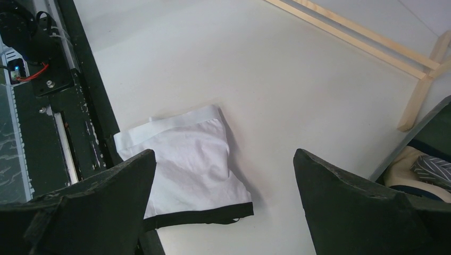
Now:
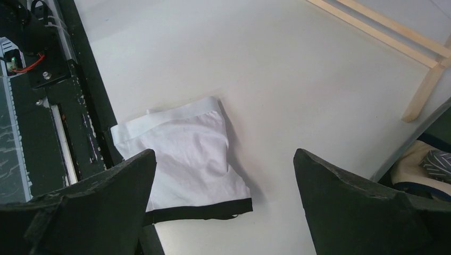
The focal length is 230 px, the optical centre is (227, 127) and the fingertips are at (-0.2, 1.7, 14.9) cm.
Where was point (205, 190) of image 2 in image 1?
[208, 195]
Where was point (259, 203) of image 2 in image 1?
[259, 207]
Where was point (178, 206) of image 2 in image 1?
[181, 211]
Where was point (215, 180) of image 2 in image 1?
[217, 185]
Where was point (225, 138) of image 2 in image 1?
[225, 145]
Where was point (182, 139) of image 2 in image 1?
[184, 146]
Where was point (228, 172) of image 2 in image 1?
[229, 177]
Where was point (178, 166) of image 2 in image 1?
[181, 172]
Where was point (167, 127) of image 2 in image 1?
[170, 134]
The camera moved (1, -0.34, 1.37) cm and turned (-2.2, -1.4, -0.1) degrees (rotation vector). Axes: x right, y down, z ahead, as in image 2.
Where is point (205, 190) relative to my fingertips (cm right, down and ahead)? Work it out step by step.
Same point in image 1: (208, 195)
Lens distortion: small
Corrected for the turn = (208, 195) rotated by (2.2, 1.4, 0.1) degrees = (214, 185)
Parallax in x = 214 - 205 = 9 px, too small to triangulate
Depth: about 30.9 cm
Right of the camera = (x - centre x) * depth / focal length = (205 - 227) * 30.9 / 230 = -3.0 cm
Down from the camera = (y - centre y) * depth / focal length = (190 - 127) * 30.9 / 230 = 8.5 cm
Offset = (right, down, depth) - fingertips = (-3.0, 8.5, 30.9) - (-0.2, 1.7, 14.9) = (-2.8, 6.8, 16.0) cm
Would closing now pinch that exact spot? no
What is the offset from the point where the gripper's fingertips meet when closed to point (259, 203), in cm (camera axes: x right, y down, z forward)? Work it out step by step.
Same point in image 1: (259, 207)
Lens distortion: small
Corrected for the turn = (259, 207) rotated by (2.2, 1.4, 0.1) degrees = (264, 198)
Parallax in x = 264 - 259 = 5 px, too small to triangulate
Depth: about 35.1 cm
Right of the camera = (x - centre x) * depth / focal length = (259 - 227) * 35.1 / 230 = 4.9 cm
Down from the camera = (y - centre y) * depth / focal length = (203 - 127) * 35.1 / 230 = 11.6 cm
Offset = (right, down, depth) - fingertips = (4.9, 11.6, 35.1) - (-0.2, 1.7, 14.9) = (5.1, 9.9, 20.2) cm
Would closing now pinch that exact spot? no
